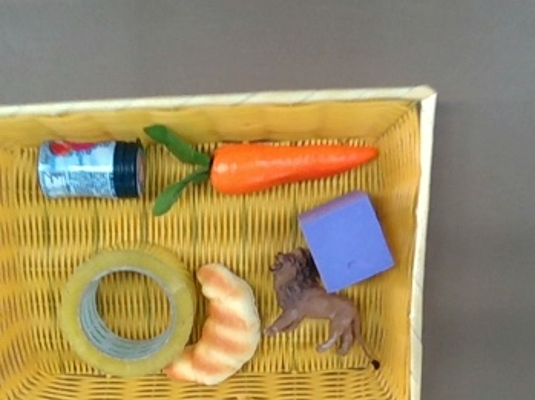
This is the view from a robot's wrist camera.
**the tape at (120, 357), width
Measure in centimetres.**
~11.1 centimetres

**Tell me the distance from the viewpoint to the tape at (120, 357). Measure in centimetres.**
~50.8 centimetres

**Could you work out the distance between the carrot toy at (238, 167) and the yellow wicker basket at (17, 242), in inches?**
~8.5 inches

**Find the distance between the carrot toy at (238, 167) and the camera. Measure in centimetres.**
~48.7 centimetres

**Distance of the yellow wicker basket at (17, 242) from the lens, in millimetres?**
~534 millimetres

